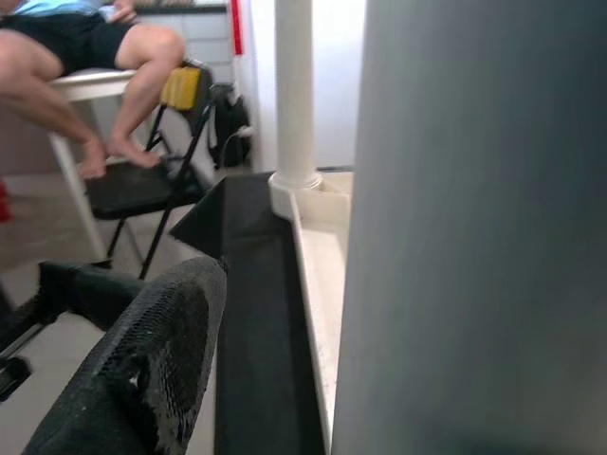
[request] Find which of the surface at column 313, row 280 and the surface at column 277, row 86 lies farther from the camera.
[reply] the surface at column 277, row 86
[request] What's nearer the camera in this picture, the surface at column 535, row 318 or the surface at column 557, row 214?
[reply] the surface at column 557, row 214
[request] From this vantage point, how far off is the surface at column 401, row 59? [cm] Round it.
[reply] roughly 7 cm
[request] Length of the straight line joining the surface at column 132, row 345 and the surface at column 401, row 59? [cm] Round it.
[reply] roughly 7 cm
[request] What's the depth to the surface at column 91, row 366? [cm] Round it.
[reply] roughly 6 cm
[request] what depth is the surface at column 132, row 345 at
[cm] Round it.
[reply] roughly 6 cm
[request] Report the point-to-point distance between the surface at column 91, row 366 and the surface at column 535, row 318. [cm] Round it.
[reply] roughly 8 cm
